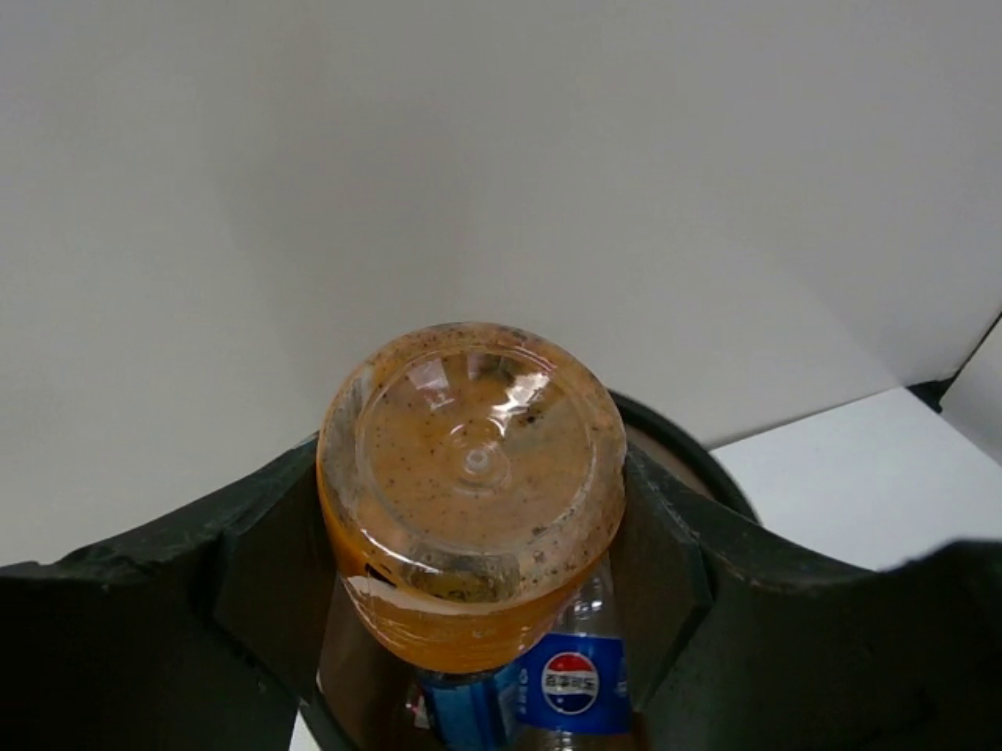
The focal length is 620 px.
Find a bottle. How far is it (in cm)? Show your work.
Pixel: (472, 446)
Edge pixels: (334, 400), (585, 576)
Size in the image = √((585 - 334)² + (576 - 400)²) = 307 px
Actual size ≈ 6.0 cm
Distance = focal length × actual size / size in the image = 620 × 6.0 / 307 = 12.1 cm
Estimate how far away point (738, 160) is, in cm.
36.0
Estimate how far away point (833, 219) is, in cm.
43.0
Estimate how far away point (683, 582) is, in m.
0.082
